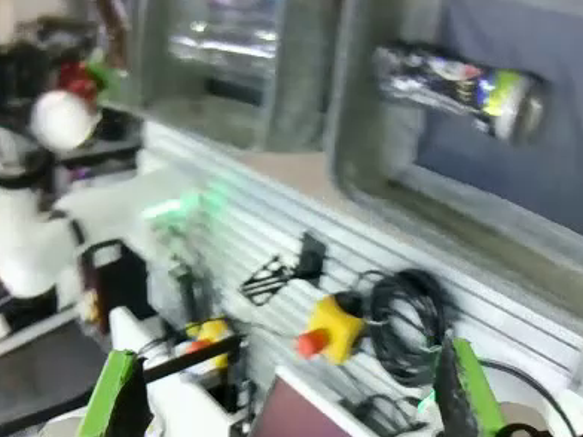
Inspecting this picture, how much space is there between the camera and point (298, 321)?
3.027 feet

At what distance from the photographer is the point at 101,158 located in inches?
101.40

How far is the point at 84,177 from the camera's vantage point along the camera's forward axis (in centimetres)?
254.9

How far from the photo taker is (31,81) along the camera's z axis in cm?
44.4

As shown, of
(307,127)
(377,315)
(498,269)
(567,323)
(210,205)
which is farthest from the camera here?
(210,205)

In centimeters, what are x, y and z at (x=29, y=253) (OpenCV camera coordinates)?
(-50.4, 6.5, 95.7)

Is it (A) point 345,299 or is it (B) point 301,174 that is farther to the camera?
(A) point 345,299

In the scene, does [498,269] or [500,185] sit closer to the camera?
[498,269]

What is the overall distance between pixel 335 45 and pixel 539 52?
188 mm

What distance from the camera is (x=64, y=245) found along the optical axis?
1.02 m

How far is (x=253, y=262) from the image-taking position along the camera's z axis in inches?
38.55

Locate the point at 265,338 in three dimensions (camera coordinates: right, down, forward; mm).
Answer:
(-49, 227, 1010)

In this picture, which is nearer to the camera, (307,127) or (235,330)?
(307,127)

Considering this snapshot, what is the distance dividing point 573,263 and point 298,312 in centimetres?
58.3

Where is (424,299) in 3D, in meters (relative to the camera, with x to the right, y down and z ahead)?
(0.170, 0.103, 0.672)

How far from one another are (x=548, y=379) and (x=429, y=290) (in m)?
0.19

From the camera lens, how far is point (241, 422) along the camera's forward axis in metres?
0.98

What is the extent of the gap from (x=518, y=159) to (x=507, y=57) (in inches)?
3.29

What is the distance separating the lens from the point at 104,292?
253.8 centimetres

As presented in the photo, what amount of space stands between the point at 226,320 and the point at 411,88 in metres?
0.77

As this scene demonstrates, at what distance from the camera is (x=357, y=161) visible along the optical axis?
492 millimetres

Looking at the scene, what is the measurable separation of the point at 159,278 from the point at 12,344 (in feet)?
8.17

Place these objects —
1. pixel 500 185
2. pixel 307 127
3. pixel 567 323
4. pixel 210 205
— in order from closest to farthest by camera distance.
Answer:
pixel 567 323 < pixel 500 185 < pixel 307 127 < pixel 210 205
